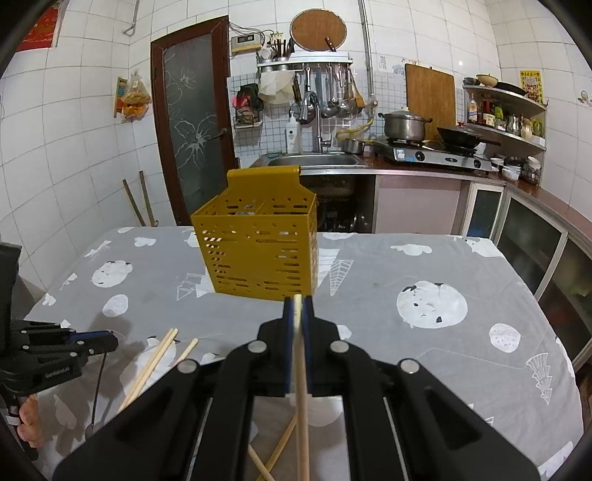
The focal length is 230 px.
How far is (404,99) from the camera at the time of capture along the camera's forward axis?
122.9 centimetres

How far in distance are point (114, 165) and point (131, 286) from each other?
1.477 metres

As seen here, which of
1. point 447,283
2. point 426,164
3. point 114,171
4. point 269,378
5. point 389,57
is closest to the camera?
point 269,378

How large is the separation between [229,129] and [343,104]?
779 millimetres

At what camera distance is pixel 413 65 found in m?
1.077

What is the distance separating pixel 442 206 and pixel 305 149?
931 millimetres

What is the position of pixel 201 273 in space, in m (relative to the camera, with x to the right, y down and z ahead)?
(-0.163, 0.056, 0.367)

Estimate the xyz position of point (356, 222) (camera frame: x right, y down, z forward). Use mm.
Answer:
(369, -109, 1363)

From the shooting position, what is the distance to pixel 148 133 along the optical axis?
1.376 metres

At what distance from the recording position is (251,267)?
0.952 ft

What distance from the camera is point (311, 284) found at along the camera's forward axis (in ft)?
0.941

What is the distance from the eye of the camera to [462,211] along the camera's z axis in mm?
1045

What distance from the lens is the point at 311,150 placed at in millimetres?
1434

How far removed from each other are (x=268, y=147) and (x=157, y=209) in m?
1.099

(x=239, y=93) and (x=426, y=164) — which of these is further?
(x=239, y=93)

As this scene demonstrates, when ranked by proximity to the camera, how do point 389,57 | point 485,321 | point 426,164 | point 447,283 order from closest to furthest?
point 485,321 < point 447,283 < point 426,164 < point 389,57

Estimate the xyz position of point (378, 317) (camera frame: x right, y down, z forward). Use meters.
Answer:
(0.105, 0.097, 0.266)

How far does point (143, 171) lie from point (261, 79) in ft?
3.982

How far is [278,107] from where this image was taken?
131.5 cm

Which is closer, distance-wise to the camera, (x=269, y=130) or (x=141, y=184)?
(x=269, y=130)

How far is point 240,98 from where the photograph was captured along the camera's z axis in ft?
4.049

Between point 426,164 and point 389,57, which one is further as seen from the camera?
point 389,57

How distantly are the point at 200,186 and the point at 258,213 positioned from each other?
1.525 m
